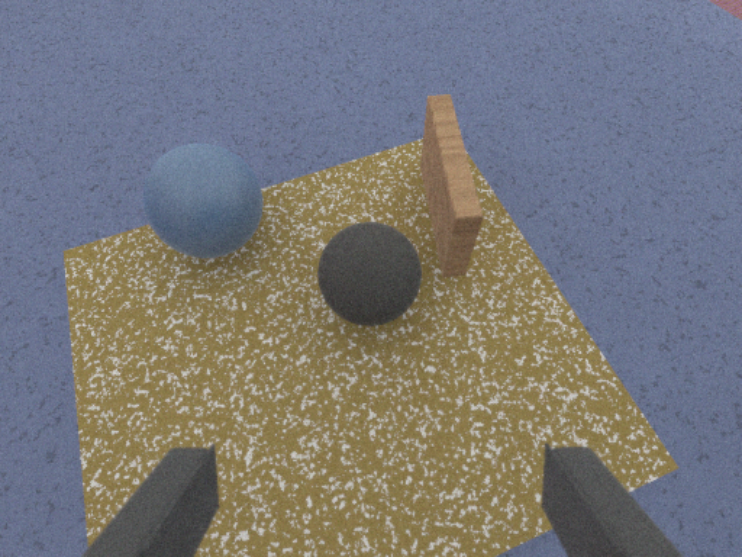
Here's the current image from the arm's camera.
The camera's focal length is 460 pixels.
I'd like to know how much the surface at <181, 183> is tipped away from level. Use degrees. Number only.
22
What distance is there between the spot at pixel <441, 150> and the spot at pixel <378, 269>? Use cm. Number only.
7.9
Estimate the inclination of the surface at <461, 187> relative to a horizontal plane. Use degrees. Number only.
0
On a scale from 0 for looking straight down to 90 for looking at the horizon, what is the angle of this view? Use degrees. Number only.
29
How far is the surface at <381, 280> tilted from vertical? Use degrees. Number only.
51
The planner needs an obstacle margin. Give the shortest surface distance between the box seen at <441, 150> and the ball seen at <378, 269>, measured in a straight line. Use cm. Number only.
1.7
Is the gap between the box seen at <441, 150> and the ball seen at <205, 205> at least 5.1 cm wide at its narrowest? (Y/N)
Y.
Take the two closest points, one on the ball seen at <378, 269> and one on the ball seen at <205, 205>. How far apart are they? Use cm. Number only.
4.7
